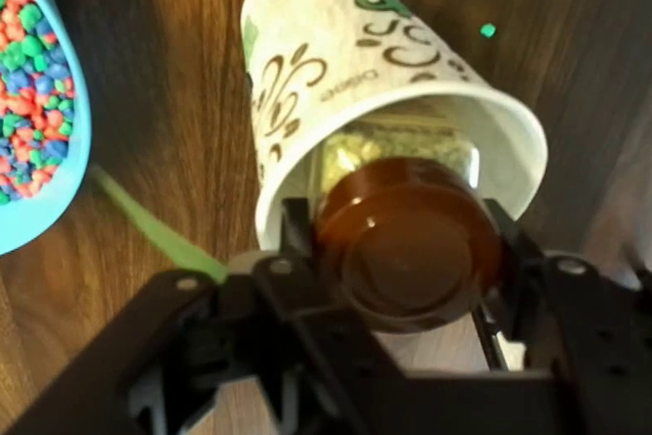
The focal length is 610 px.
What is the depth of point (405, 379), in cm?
8.6
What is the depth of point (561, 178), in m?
0.323
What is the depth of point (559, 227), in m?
0.344
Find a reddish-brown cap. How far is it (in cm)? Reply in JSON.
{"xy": [405, 247], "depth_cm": 13.7}
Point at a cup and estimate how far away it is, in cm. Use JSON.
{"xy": [321, 31], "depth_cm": 18.3}
